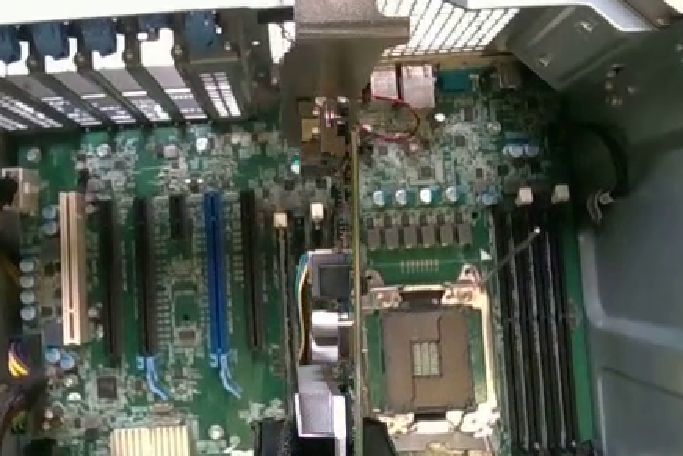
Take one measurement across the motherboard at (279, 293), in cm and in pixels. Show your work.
Physical size ≈ 31.8 cm
Endpoints: (21, 298), (579, 288)
Size in the image = √((579 − 21)² + (298 − 288)²) = 558 px
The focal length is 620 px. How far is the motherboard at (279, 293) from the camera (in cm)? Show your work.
Distance from the camera = focal length × physical size ÷ size in the image = 620 × 31.8 ÷ 558 = 35.3 cm
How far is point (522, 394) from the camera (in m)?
0.344
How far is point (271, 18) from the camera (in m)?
0.233
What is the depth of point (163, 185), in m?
0.363
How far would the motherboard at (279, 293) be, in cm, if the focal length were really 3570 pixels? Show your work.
Distance from the camera = focal length × physical size ÷ size in the image = 3570 × 31.8 ÷ 558 = 203.5 cm
